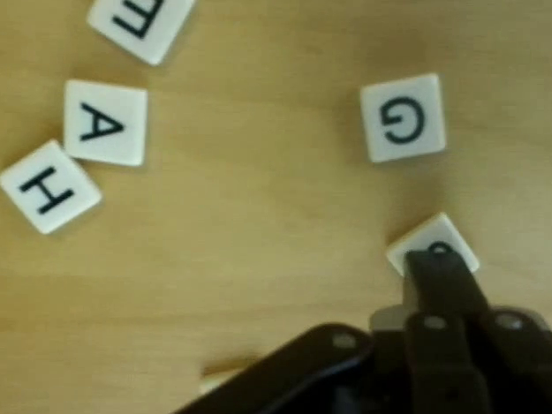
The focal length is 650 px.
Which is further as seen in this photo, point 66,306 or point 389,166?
point 66,306

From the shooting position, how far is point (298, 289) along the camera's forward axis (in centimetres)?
17.8

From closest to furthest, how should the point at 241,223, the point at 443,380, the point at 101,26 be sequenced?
the point at 443,380, the point at 101,26, the point at 241,223

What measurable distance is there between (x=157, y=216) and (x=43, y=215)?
0.092 feet

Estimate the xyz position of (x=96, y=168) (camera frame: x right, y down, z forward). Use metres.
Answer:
(-0.045, -0.010, 0.169)

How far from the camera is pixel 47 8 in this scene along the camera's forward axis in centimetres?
15.6

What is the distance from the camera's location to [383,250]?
0.173 meters

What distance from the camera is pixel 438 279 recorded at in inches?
5.79

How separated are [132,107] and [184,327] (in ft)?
0.212

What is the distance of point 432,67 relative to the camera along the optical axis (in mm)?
155

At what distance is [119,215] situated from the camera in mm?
174

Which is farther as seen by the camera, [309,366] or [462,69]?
[462,69]

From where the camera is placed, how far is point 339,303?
0.179 meters

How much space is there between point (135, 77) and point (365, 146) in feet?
0.193

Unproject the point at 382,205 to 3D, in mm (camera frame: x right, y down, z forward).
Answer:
(28, 0, 168)

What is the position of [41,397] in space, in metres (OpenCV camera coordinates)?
(-0.069, 0.057, 0.197)

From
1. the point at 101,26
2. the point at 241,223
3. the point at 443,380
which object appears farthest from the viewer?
the point at 241,223

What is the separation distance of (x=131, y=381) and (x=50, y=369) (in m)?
0.023

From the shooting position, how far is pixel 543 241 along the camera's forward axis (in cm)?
16.9

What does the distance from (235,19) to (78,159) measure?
0.054m

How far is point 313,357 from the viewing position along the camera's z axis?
11.4 centimetres

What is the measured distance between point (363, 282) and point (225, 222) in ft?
0.134

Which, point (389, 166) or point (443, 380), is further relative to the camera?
point (389, 166)
